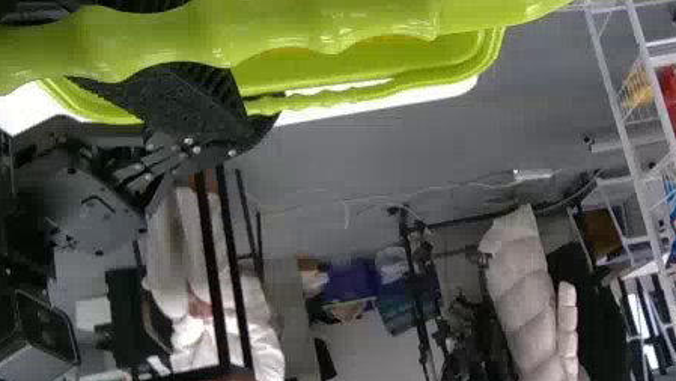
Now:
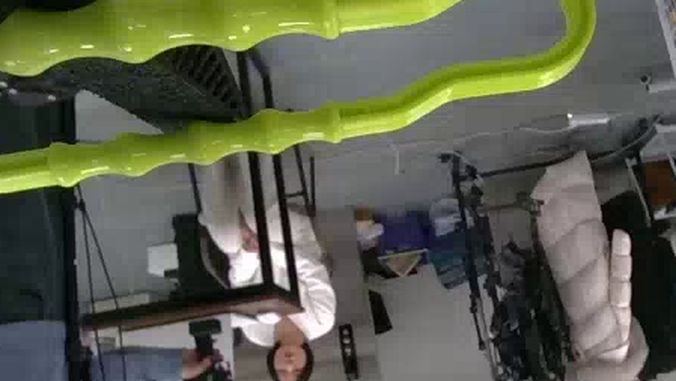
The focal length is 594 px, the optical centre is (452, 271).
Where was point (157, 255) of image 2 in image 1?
[86, 309]
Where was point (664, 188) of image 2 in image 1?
[604, 236]
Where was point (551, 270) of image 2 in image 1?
[500, 321]
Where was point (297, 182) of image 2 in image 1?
[245, 239]
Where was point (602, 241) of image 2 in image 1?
[549, 292]
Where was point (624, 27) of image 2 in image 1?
[569, 95]
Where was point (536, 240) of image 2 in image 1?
[485, 292]
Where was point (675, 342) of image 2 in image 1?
out of view
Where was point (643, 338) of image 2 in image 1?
out of view
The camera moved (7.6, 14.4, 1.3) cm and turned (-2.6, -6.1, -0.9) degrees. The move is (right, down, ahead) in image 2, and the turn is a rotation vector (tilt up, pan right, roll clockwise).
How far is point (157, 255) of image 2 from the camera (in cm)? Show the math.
Match in image 1: (86, 309)
Lens distortion: small
With the camera's turn undone = (86, 309) rotated by (2.6, 6.1, 0.9) degrees = (168, 276)
Parallax in y = 276 - 255 = 21 px
Pixels from centre = 276 - 271 = 5 px
Depth = (focal length * move down - pixels from centre * move ahead) / parallax = (594 * 14.4 - 5 * 1.3) / 21 = (8553.6 - 6.5) / 21 = 8547.1 / 21 = 407.0 cm
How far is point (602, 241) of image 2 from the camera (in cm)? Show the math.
Match in image 1: (549, 292)
Lens distortion: small
With the camera's turn undone = (549, 292) rotated by (2.6, 6.1, 0.9) degrees = (615, 267)
Parallax in y = 267 - 241 = 26 px
Pixels from centre = 267 - 271 = -4 px
Depth = (focal length * move down - pixels from centre * move ahead) / parallax = (594 * 14.4 - (-4) * 1.3) / 26 = (8553.6 - (-5.2)) / 26 = 8558.8 / 26 = 329.2 cm
